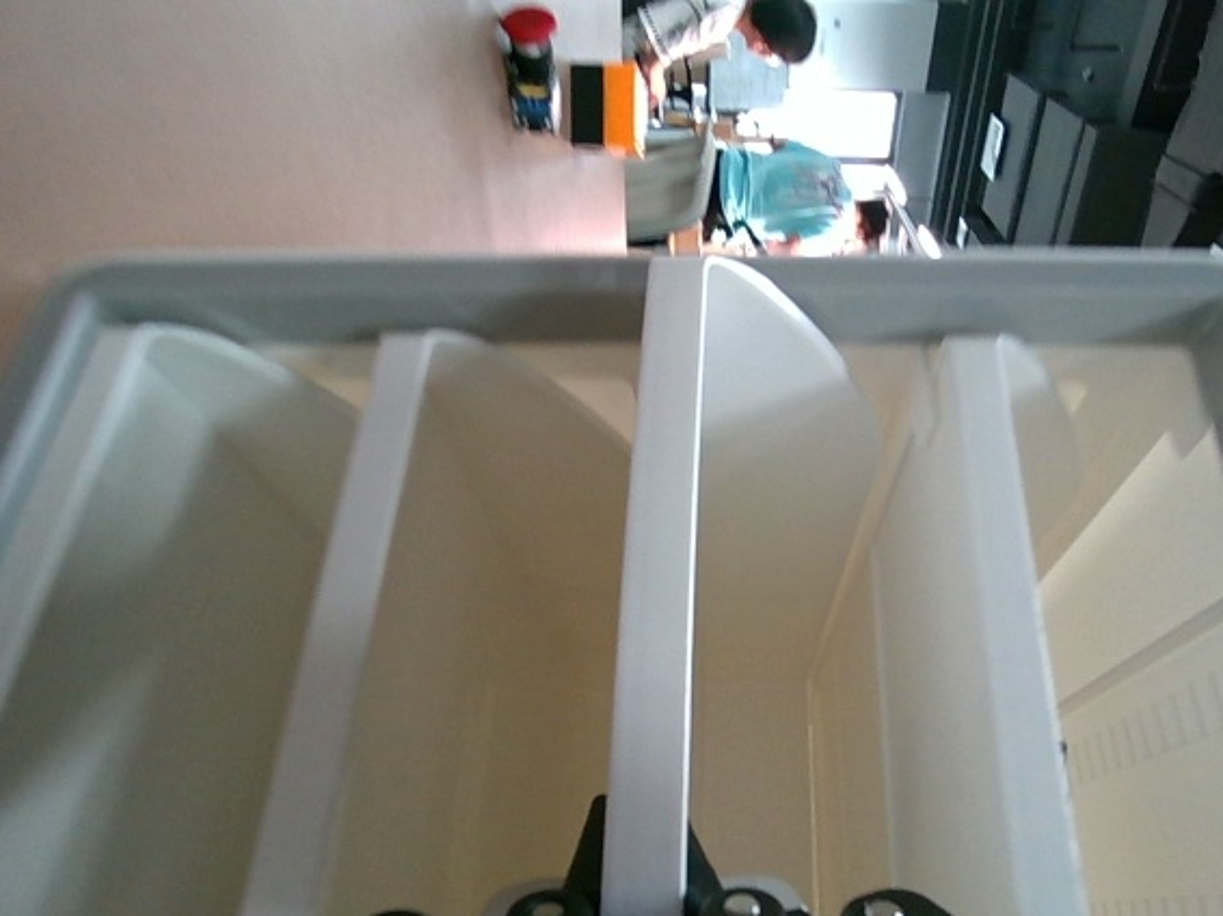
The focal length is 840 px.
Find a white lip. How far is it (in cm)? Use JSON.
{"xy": [649, 649], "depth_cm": 13.7}
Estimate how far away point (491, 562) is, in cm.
24.6
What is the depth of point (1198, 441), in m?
0.201
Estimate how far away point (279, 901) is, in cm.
14.3
